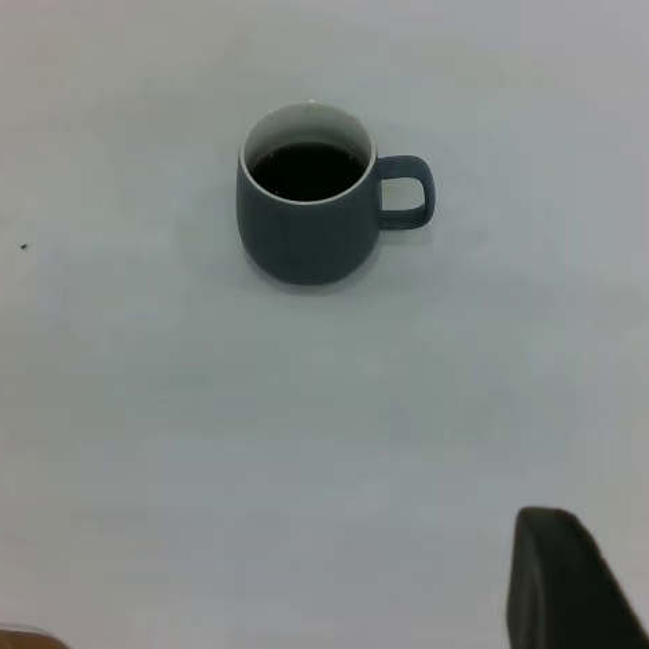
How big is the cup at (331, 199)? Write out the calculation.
True size ≈ 11.3 cm
Edges: (273, 110), (368, 256)
Size in pixels = √((368 - 273)² + (256 - 110)²) = 174 px
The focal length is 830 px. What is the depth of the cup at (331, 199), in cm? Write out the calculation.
Distance from the camera = focal length × true size / size in pixels = 830 × 11.3 / 174 = 53.9 cm
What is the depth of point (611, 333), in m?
0.55
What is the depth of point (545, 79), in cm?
66.2
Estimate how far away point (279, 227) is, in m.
0.51
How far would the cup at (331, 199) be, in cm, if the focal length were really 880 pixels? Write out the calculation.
Distance from the camera = focal length × true size / size in pixels = 880 × 11.3 / 174 = 57.1 cm
